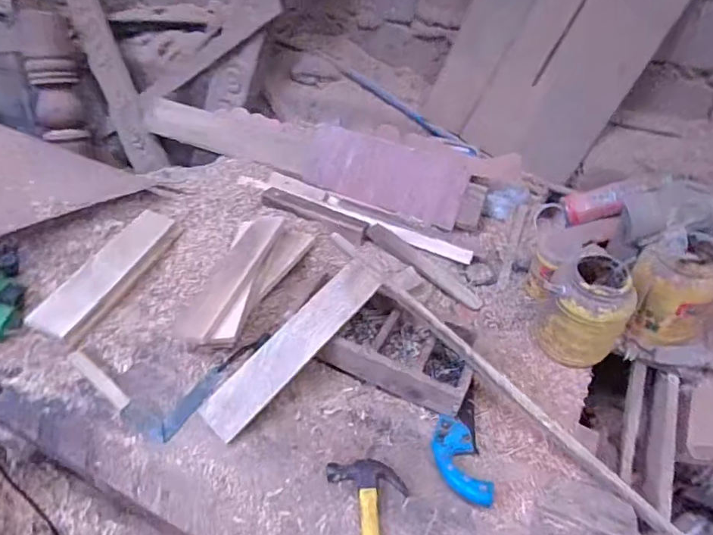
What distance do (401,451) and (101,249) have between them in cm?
81.7

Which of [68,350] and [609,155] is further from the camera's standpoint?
[609,155]

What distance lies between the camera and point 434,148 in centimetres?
126.3

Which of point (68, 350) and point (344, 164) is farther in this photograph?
point (344, 164)

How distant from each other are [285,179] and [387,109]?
0.372m

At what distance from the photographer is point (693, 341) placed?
40.18 inches

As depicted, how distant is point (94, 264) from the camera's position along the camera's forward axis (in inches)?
44.77

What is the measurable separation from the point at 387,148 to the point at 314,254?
0.354m

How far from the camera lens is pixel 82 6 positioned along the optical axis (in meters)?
1.683

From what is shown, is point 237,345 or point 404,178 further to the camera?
point 404,178

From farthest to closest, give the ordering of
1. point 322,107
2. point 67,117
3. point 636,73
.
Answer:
point 67,117 → point 322,107 → point 636,73

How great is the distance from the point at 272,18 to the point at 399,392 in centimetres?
111.5

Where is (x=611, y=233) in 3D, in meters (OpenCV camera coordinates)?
(0.606, -0.080, 1.168)

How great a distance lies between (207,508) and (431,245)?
740mm

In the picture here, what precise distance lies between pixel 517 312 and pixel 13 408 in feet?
3.410

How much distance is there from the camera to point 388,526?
2.534 feet

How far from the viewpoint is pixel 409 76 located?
1487mm

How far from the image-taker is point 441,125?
4.590 ft

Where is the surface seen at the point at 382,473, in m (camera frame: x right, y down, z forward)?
(0.044, 0.342, 0.822)

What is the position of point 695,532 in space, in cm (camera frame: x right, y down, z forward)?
(84.3, 65.8, 122.1)

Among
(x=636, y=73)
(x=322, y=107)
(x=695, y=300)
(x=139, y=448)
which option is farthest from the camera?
(x=322, y=107)

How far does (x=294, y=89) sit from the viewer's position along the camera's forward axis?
60.16 inches

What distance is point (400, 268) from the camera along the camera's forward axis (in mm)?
1173
